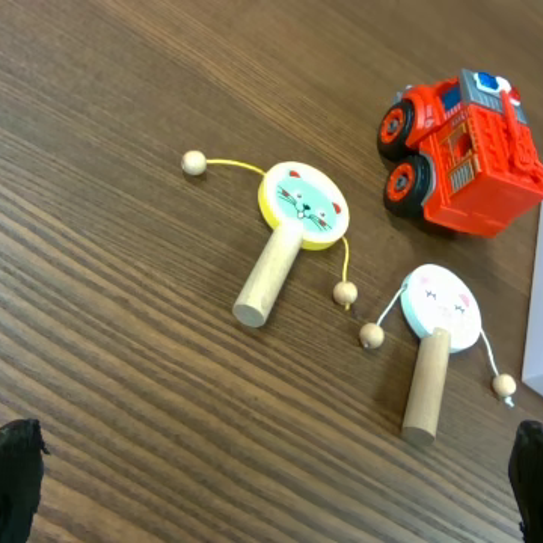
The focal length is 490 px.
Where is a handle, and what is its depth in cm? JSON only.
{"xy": [267, 276], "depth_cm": 21.3}
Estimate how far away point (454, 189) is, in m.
0.249
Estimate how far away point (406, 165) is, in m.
0.276
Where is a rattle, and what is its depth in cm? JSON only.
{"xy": [441, 311], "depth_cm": 26.0}
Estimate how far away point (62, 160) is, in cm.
21.2
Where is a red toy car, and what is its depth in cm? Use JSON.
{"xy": [468, 175], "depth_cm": 24.2}
